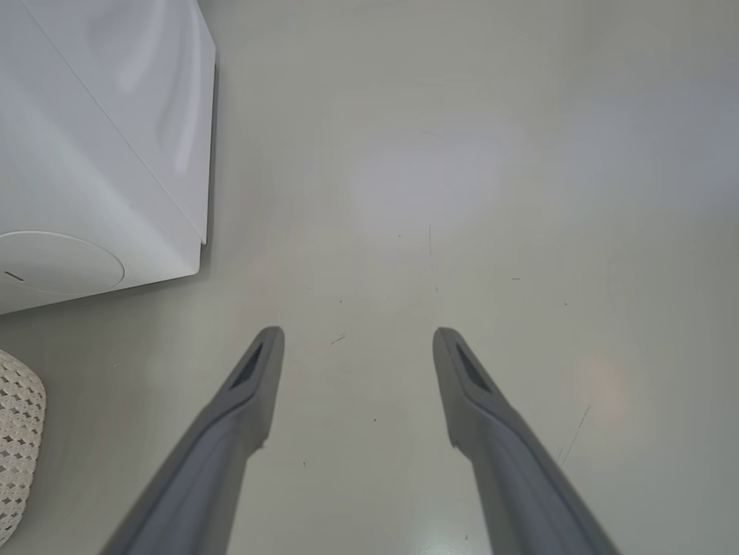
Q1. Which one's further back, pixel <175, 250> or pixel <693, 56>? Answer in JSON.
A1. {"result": "pixel <693, 56>"}

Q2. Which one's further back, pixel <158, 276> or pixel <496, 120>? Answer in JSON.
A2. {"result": "pixel <496, 120>"}

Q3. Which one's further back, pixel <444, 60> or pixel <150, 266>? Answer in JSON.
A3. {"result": "pixel <444, 60>"}

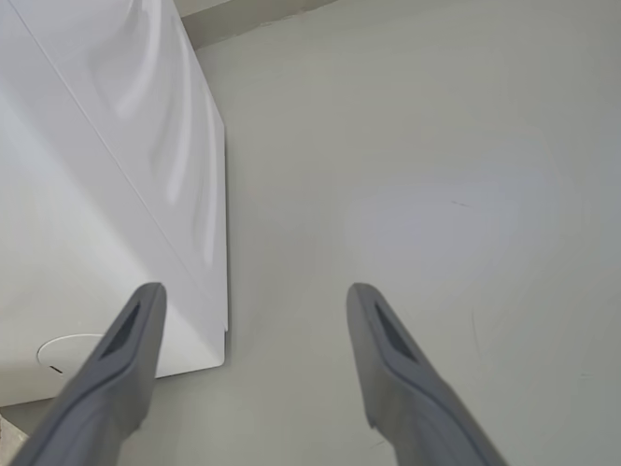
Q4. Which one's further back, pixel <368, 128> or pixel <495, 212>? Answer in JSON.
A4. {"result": "pixel <368, 128>"}

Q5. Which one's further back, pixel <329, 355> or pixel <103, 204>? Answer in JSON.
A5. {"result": "pixel <329, 355>"}

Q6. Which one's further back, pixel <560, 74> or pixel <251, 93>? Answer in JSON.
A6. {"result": "pixel <251, 93>"}

